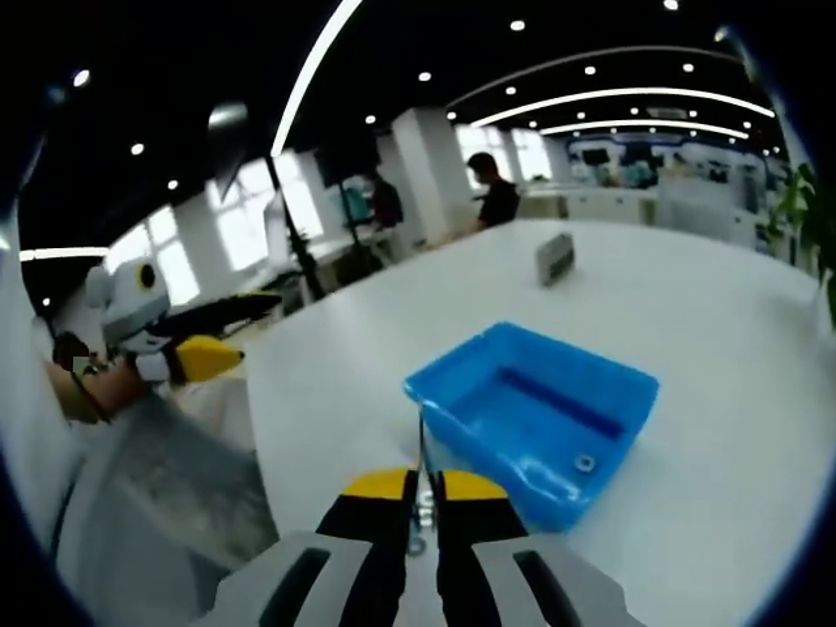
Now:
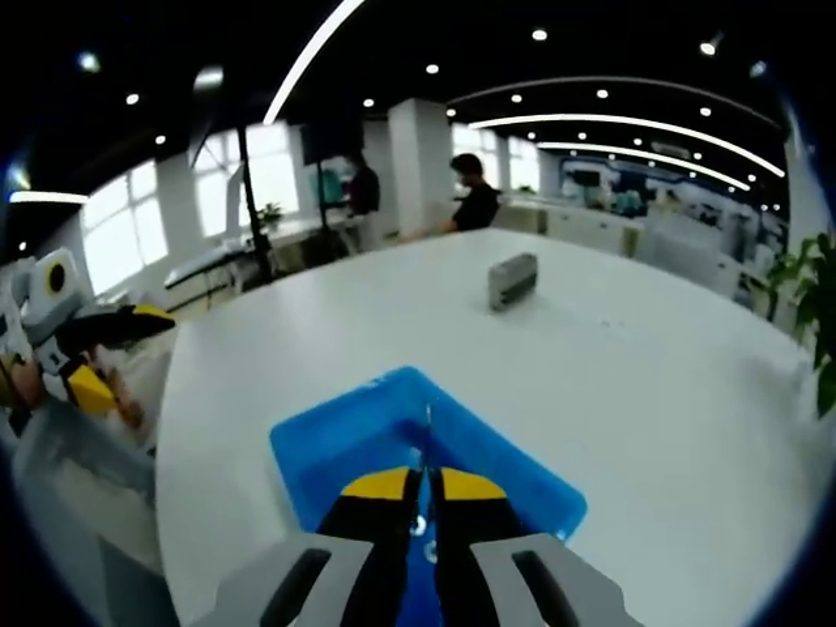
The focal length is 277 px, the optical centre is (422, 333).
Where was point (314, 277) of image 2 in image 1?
[371, 282]
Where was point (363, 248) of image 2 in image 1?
[397, 258]
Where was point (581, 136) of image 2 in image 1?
[580, 116]
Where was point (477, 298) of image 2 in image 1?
[527, 278]
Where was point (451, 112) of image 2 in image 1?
[451, 115]
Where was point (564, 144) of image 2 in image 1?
[566, 126]
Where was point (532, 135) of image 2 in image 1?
[533, 123]
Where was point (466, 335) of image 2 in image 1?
[528, 306]
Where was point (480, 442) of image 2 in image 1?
[571, 362]
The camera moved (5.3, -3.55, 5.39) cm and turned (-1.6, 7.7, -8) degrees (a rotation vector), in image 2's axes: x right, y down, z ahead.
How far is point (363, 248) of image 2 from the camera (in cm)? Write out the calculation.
In image 1: (397, 258)
Lens distortion: small
Corrected for the turn = (397, 258) rotated by (1.6, -7.7, 8) degrees = (370, 243)
Parallax in x = 370 − 363 = 7 px, too small to triangulate
Depth ≈ 224.7 cm
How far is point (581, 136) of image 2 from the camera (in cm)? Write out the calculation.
In image 1: (580, 116)
Lens distortion: too large to triangulate
Depth ≈ 381.9 cm
